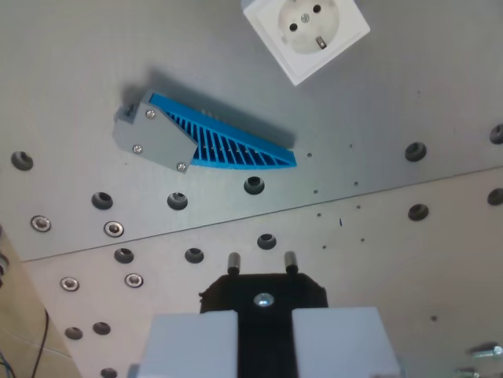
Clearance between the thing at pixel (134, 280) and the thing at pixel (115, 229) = 44 millimeters
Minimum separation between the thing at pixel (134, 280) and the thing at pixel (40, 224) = 83 millimeters
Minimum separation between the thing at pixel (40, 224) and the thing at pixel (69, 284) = 53 millimeters
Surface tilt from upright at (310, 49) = 19°
